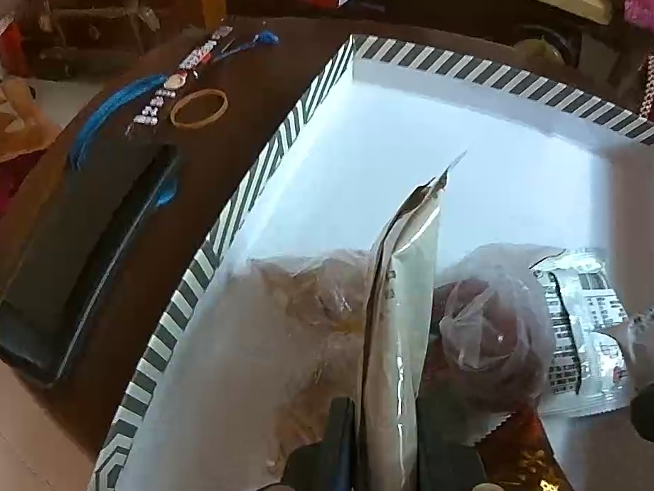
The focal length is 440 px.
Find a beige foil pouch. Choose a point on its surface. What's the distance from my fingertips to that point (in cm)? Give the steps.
Where the fingertips would meet: pixel (382, 409), depth ≈ 13.1 cm
Beige foil pouch: pixel (403, 261), depth ≈ 11.0 cm
Ahead = object depth - fingertip depth = 11.0 - 13.1 = -2.1 cm
Right of the fingertips ≈ 0.5 cm
Down from the fingertips ≈ -4.3 cm
Distance = sqrt(ahead^2 + right^2 + down^2) = sqrt((-2.1)^2 + 0.5^2 + (-4.3)^2) = 4.8 cm
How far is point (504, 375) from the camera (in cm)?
14.9
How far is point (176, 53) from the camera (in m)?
0.29
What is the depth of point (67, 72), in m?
0.87
